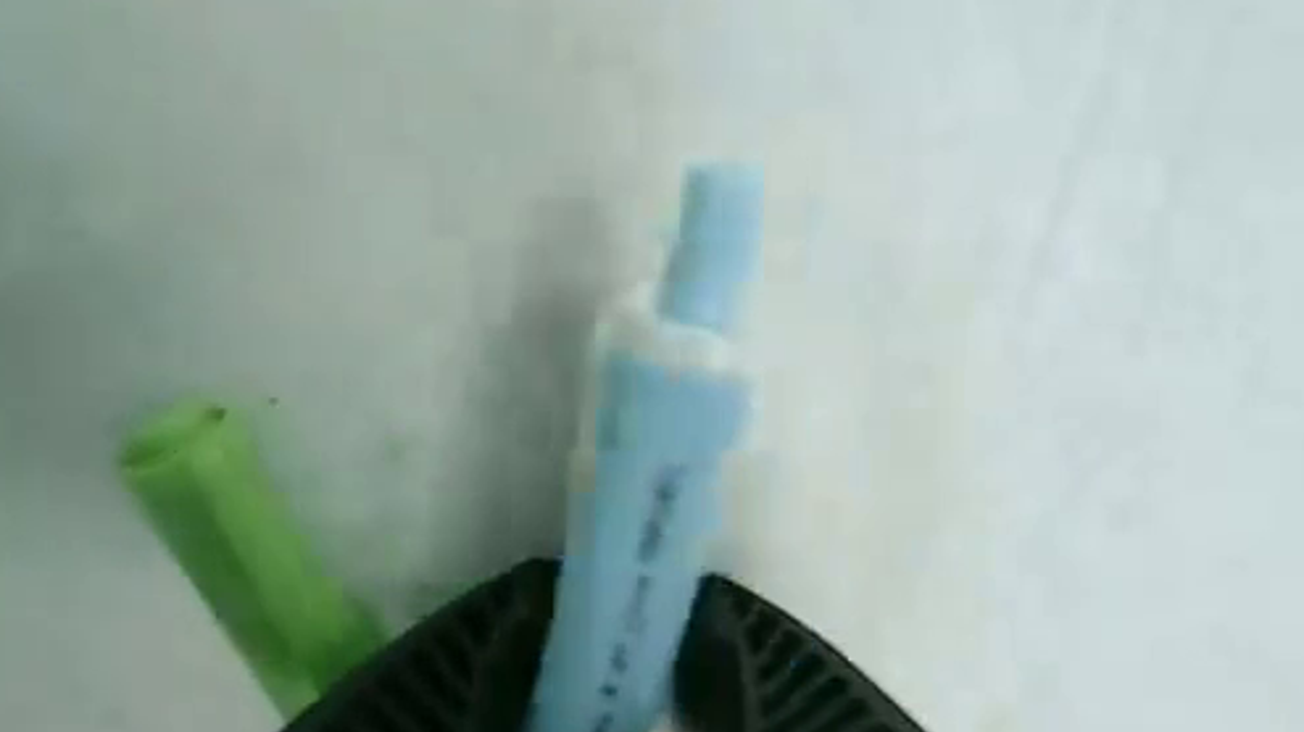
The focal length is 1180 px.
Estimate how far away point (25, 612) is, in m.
0.132
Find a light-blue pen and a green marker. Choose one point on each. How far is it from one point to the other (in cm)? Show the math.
Light-blue pen: pixel (665, 427), depth ≈ 10.8 cm
Green marker: pixel (230, 543), depth ≈ 12.3 cm
Gap in the image plane ≈ 4.6 cm
Depth gap = 12.3 − 10.8 = 1.5 cm
Distance = √(gap in the image plane² + depth gap²) = √(4.6² + 1.5²) = 4.8 cm
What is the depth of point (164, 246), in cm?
11.5
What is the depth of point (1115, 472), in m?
0.135
